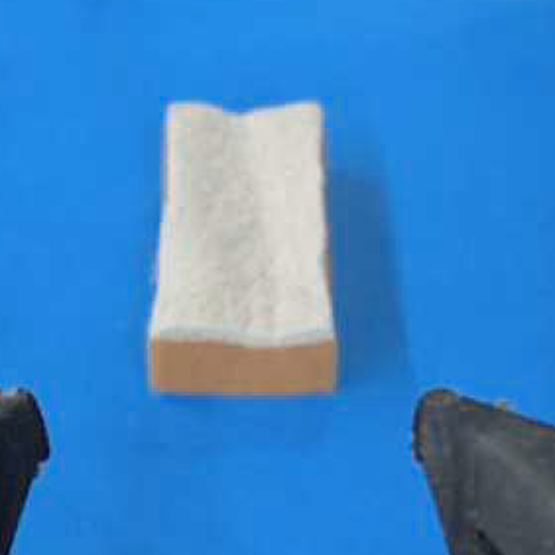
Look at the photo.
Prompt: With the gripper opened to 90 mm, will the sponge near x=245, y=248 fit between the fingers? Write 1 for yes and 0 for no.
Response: 1

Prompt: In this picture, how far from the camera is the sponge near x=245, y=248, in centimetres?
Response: 40.7

